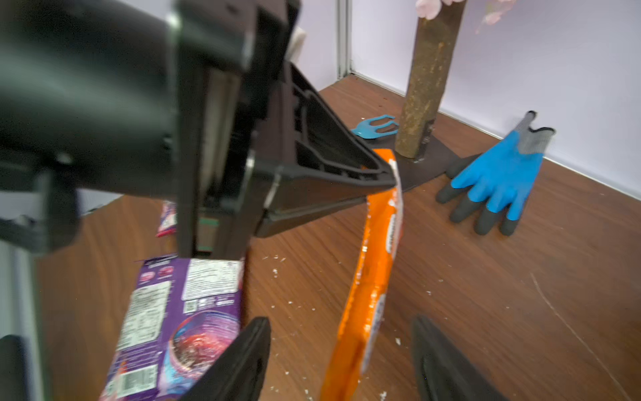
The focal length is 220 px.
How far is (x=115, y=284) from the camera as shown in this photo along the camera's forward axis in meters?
0.305

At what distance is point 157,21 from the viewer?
76 millimetres

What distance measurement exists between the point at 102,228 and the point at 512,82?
748mm

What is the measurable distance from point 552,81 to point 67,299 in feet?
2.567

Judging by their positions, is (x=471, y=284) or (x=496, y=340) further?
(x=471, y=284)

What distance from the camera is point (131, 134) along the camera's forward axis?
0.225 feet

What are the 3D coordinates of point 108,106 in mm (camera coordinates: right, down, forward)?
(-64, -26, 65)

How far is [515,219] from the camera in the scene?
0.325 meters

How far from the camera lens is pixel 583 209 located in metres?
0.360

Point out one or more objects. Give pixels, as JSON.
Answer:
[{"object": "orange packet", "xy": [378, 263]}]

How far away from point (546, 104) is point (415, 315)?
0.417 m

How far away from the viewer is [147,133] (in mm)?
70

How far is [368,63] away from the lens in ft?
2.041

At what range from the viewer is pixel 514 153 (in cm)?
39.3

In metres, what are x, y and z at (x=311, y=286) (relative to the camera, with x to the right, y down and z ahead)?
(-0.024, 0.103, 0.293)

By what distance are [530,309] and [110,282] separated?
54.5 cm

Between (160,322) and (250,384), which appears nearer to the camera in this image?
(250,384)

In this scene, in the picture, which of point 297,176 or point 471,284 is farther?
point 471,284
